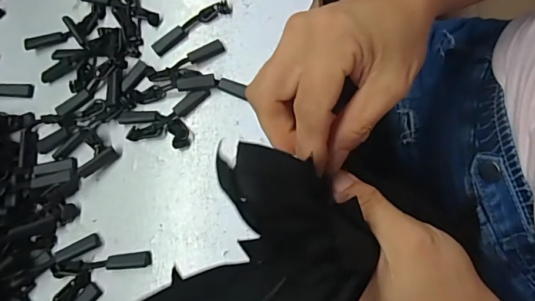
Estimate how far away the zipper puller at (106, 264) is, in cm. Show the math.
Endpoints: (52, 270), (152, 258)
Real size ≈ 5.9 cm
Size in the image = √((152 - 52)² + (270 - 258)²) = 101 px
Focal length ≈ 420 px
Distance from the camera = focal length · real size / size in the image = 420 · 5.9 / 101 = 24.5 cm
